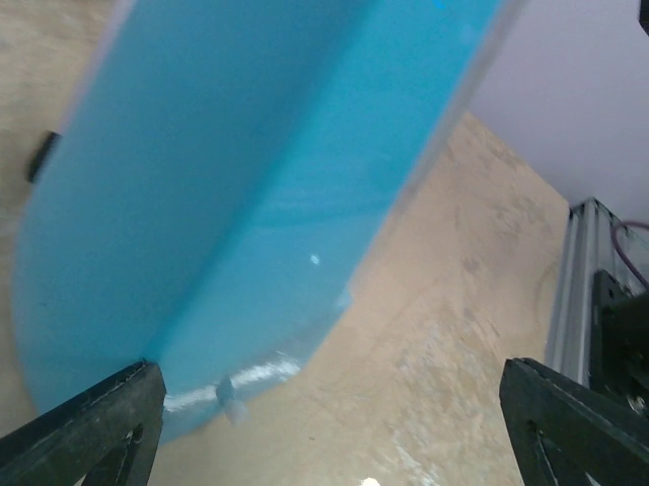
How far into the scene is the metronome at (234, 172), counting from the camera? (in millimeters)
approximately 86 mm
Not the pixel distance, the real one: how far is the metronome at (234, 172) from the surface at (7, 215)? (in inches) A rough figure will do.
approximately 6 in
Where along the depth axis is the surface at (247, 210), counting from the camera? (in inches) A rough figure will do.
approximately 3 in
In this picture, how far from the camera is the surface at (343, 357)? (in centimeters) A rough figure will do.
approximately 22 cm
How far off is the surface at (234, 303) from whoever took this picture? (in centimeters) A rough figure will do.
approximately 11 cm
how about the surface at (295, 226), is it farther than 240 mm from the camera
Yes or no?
no
